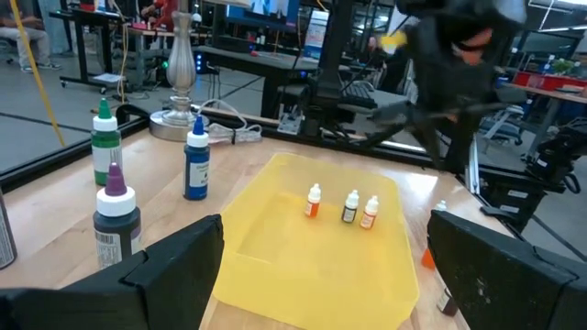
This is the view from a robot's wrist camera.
The surface at (289, 29) has a depth from the camera of 57 inches.
The straight-line distance between the surface at (32, 250) and the surface at (71, 196) is 4 inches.
The Euclidean distance from the surface at (88, 66) to the surface at (94, 61) measures 7 inches.
Of the surface at (453, 315) and the surface at (88, 66), the camera is closer to the surface at (453, 315).
Between the surface at (32, 250) and the surface at (71, 196), the one lying at greater depth is the surface at (71, 196).
In this image, the depth of the surface at (200, 304) is roughly 3 inches.
From where the picture was taken, the surface at (94, 61) is about 156 inches away.
Measured point to point, the surface at (289, 29) and the surface at (453, 315) are 56 inches apart.
